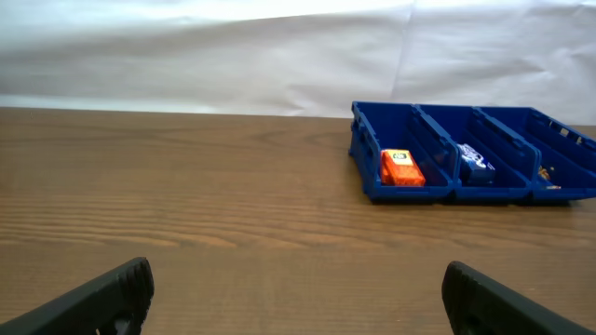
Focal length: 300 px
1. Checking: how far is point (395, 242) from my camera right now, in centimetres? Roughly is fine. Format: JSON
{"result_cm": 33}
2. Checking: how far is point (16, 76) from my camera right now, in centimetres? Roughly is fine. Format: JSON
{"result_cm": 56}
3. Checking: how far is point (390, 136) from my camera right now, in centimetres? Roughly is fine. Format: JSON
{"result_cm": 49}
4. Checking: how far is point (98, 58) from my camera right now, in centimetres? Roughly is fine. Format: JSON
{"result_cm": 55}
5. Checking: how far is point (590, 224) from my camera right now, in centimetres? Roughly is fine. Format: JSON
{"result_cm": 37}
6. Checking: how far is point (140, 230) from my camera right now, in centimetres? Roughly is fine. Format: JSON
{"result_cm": 33}
